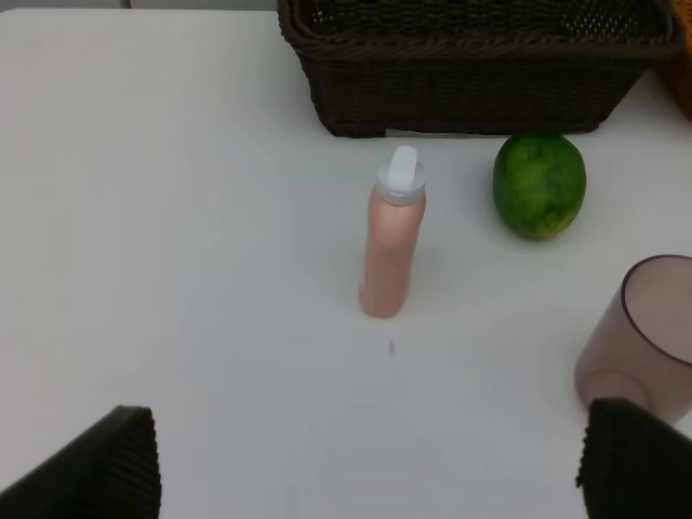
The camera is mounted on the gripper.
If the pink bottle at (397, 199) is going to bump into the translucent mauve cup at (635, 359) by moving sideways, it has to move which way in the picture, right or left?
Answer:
Right.
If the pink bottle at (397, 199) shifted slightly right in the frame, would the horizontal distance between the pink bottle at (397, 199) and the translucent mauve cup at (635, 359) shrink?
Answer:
Yes.
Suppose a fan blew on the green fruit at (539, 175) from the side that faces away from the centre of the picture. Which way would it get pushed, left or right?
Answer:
Left.
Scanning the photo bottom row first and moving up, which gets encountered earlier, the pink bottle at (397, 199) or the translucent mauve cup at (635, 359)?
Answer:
The translucent mauve cup.
